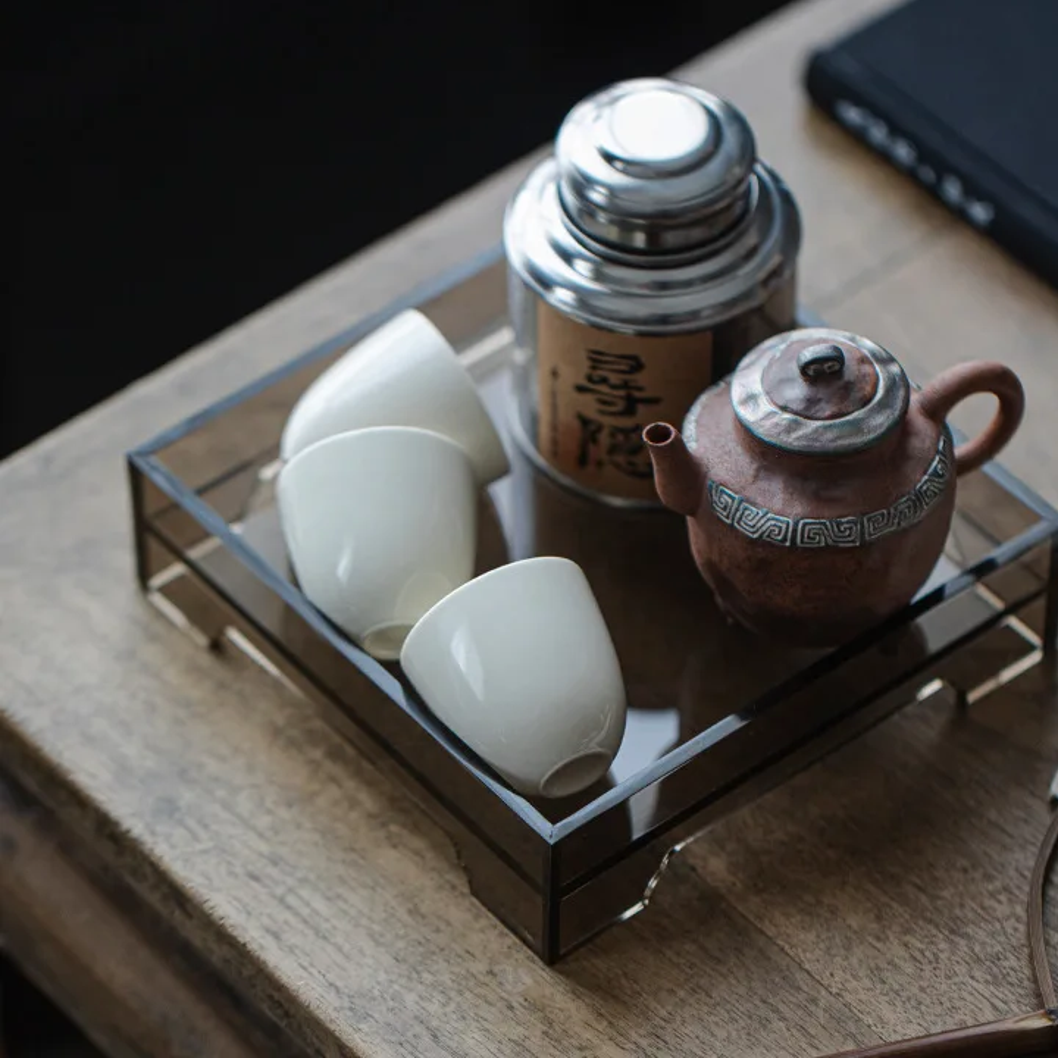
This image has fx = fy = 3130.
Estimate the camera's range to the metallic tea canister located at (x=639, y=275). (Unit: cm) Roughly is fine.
Around 86 centimetres.

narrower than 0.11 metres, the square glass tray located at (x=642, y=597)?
no

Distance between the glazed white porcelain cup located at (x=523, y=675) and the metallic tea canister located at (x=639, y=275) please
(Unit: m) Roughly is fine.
Best guess: 0.12 metres.

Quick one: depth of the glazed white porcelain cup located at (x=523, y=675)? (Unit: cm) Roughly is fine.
About 81 centimetres.

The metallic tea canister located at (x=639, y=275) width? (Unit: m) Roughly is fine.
Something like 0.08 metres.

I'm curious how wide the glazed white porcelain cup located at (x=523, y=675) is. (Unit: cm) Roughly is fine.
Maybe 6 centimetres.

